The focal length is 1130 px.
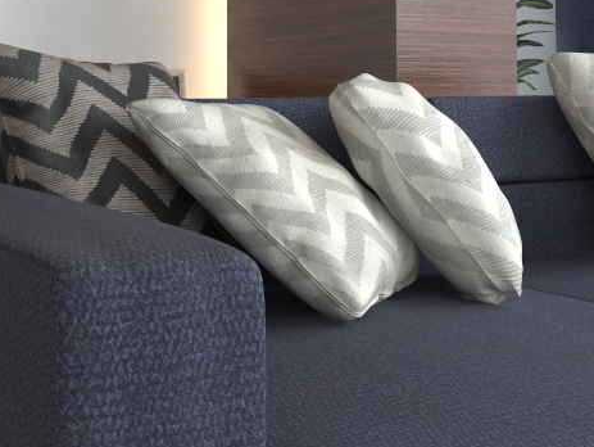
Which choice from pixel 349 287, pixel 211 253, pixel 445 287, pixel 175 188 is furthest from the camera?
pixel 445 287

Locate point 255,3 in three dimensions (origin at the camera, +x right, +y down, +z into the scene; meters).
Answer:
(-0.14, -0.76, 3.89)

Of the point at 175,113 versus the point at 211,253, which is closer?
the point at 211,253

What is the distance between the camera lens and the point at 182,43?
413cm

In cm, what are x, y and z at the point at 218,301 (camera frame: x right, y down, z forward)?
(-6, 6, 90)

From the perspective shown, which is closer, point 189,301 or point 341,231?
point 189,301

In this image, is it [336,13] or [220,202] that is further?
[336,13]

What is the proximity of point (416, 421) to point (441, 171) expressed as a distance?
617 millimetres

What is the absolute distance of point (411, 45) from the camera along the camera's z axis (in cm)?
324

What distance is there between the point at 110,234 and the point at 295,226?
552mm

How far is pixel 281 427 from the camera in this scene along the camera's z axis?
1.11 meters

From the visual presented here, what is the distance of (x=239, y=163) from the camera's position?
1.51 metres

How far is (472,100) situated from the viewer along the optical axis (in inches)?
84.8

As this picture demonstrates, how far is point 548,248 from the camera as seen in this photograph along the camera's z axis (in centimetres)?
221

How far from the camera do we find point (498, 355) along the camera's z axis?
1.33 meters

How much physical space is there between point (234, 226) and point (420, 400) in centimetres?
43

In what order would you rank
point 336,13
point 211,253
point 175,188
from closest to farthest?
point 211,253
point 175,188
point 336,13

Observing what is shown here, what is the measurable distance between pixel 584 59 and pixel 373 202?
2.38ft

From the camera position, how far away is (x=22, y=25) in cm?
381

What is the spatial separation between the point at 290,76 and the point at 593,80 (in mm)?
1682

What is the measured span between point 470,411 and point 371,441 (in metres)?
0.12

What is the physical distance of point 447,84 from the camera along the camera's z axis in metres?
3.32

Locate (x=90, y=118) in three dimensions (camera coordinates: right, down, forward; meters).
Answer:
(-0.28, -0.14, 1.53)
